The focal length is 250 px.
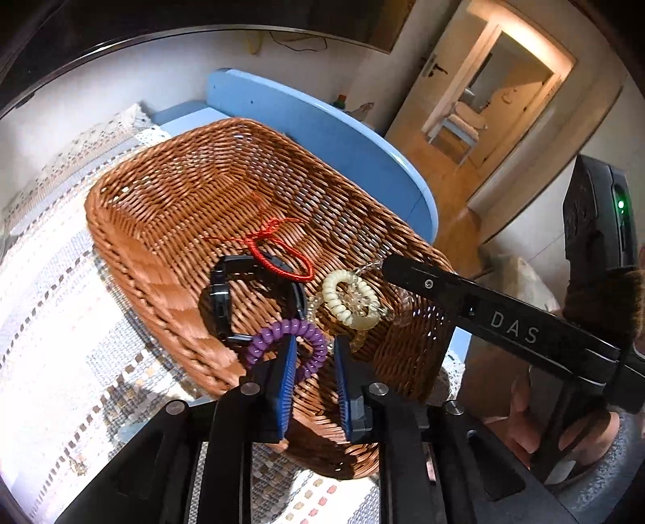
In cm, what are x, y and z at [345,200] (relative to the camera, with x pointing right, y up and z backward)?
(2.5, 6.8, -21.6)

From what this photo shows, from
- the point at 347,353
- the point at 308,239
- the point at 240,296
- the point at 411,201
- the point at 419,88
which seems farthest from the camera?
the point at 419,88

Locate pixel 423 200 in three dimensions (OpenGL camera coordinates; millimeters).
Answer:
(127, 90, -270)

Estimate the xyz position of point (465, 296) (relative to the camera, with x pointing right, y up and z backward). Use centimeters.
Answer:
(5.9, -0.9, -8.7)

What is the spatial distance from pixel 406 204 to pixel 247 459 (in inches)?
11.88

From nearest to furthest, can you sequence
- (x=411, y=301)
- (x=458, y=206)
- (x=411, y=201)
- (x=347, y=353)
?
(x=347, y=353) → (x=411, y=301) → (x=411, y=201) → (x=458, y=206)

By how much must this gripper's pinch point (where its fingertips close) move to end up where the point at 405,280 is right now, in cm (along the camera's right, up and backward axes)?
(5.3, 3.2, -1.3)

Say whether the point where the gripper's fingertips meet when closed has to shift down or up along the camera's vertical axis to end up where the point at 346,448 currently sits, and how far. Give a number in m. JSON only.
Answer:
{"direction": "down", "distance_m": 0.061}

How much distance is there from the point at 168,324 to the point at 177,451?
0.080 metres

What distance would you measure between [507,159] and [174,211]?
2.295 metres

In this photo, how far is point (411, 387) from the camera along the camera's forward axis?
14.0 centimetres

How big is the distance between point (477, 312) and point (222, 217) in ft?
0.688

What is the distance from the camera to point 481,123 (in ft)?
7.038

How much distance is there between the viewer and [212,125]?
0.657 feet

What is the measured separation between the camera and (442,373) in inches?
8.55

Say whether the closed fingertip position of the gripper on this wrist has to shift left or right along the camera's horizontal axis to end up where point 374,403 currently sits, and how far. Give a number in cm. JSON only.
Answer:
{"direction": "right", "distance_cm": 1.9}

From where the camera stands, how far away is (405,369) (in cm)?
15.8

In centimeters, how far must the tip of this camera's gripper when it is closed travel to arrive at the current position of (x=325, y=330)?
6.4

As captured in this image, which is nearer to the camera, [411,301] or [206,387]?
[206,387]

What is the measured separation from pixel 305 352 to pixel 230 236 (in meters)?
0.115

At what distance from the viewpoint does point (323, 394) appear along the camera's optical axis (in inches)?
6.70

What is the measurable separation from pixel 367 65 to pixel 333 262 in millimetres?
907

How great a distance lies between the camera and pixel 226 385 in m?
0.109

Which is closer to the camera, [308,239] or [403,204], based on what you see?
[308,239]

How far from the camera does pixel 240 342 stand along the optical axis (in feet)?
0.472

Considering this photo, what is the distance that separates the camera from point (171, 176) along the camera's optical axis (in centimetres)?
19.4

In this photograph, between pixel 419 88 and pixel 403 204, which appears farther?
pixel 419 88
